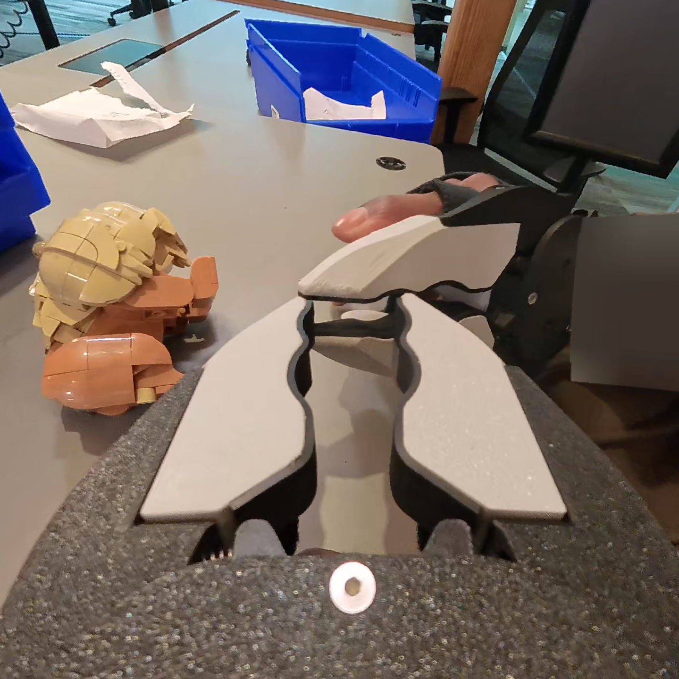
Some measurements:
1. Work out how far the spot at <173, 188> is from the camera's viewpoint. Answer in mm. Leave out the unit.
347
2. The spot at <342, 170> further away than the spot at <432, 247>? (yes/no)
yes
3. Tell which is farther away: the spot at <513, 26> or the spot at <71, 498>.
spot at <513, 26>
